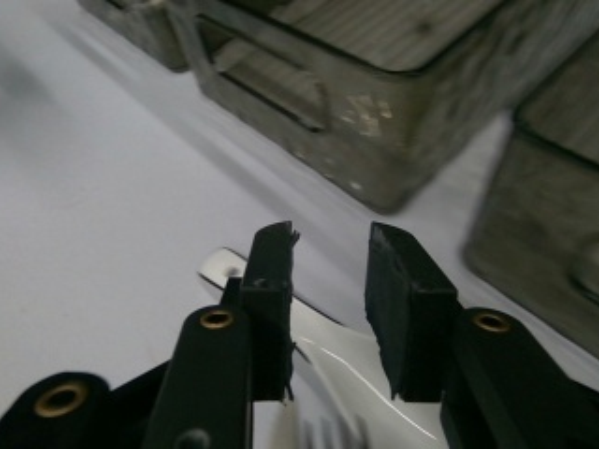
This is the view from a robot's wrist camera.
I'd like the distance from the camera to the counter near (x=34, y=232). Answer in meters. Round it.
approx. 0.21 m
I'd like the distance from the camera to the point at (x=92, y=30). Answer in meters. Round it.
approx. 0.31 m
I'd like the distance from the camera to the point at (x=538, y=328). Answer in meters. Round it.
approx. 0.15 m
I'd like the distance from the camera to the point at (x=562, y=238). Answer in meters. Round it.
approx. 0.12 m
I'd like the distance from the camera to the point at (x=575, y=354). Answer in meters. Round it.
approx. 0.14 m
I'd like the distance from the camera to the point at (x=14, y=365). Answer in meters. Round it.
approx. 0.17 m
